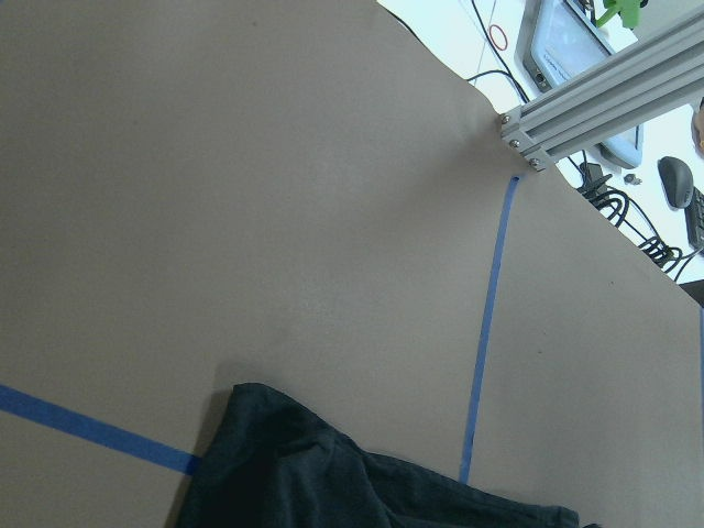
which is deeper point (436, 466) or point (570, 472)
point (570, 472)
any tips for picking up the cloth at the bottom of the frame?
It's soft and rumpled, so pinch a raised fold or an edge and lift slowly so it doesn't slip or drag.
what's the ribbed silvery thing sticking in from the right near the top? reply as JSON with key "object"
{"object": "aluminium extrusion bar"}
Distance of point (502, 446) from the lens? Measure in inches. No need to be exact. Just the number.
16
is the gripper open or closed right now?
Can't tell, as no gripper fingers are clearly visible in this view.
how far away is the aluminium post at (594, 89) from the camera in this shot
Measure in inches. No need to be exact. Just the number.
17
